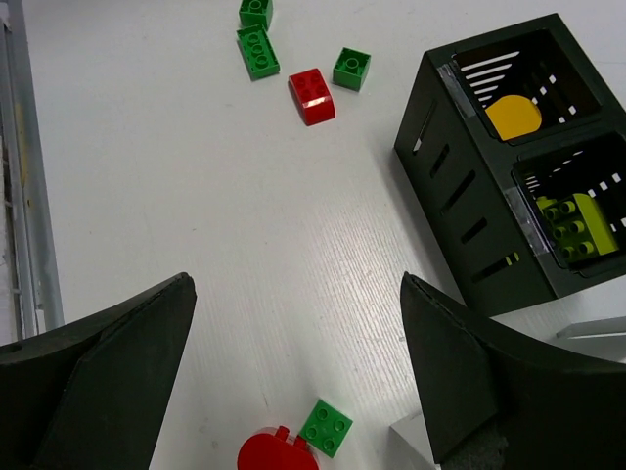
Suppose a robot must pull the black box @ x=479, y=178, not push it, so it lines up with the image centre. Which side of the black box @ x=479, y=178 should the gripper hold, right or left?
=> Left
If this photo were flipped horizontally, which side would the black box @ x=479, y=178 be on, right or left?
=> Left
